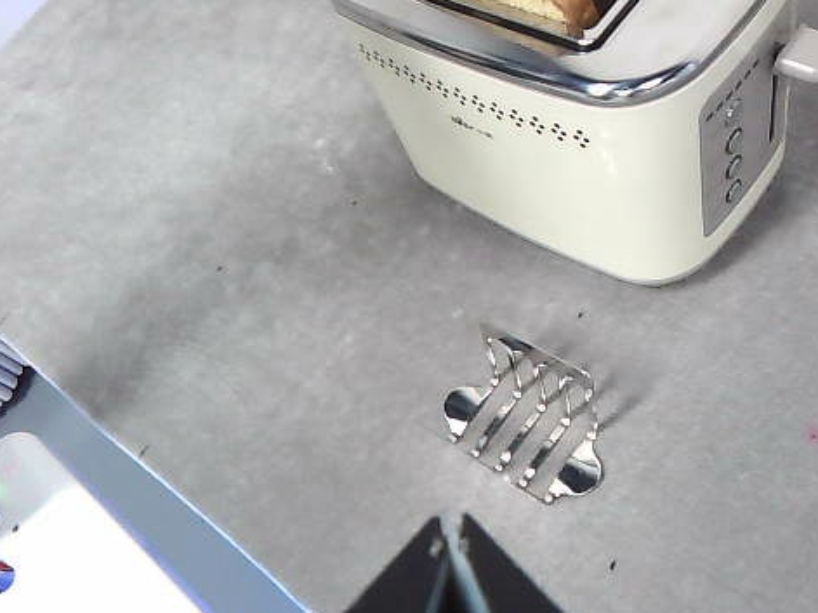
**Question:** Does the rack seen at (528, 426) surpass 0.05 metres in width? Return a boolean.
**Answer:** true

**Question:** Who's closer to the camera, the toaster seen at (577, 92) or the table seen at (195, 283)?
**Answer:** the toaster

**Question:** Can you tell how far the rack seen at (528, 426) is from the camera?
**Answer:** about 0.489 metres

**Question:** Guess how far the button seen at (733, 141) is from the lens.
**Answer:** about 0.408 metres

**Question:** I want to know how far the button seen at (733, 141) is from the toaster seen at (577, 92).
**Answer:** about 0.099 metres

